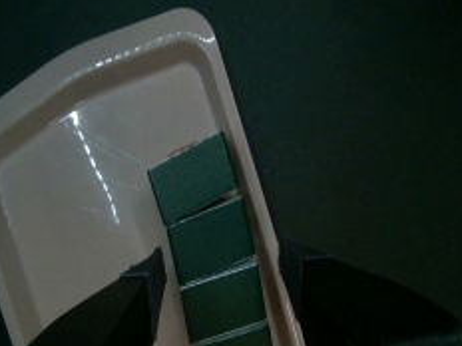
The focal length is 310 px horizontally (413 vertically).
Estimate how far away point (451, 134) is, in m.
0.177
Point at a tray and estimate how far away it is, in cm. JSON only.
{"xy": [58, 193], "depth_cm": 18.2}
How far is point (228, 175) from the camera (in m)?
0.149
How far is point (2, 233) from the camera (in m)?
0.176
